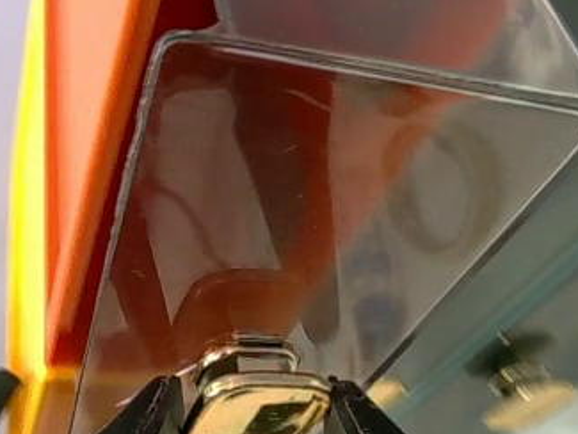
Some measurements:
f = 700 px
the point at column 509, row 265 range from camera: 22.7cm
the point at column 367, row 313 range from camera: 16.1cm
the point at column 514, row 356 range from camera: 27.9cm
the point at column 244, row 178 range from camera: 11.9cm
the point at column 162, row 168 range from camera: 11.4cm
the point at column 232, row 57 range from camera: 10.1cm
